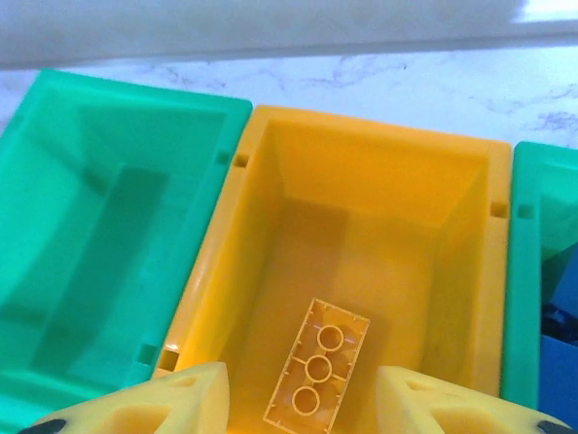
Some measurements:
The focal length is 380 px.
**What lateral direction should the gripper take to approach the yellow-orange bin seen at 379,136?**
Right

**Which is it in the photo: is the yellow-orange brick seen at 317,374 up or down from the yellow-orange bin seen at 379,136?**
Down

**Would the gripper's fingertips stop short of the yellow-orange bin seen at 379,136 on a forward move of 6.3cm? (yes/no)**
Yes

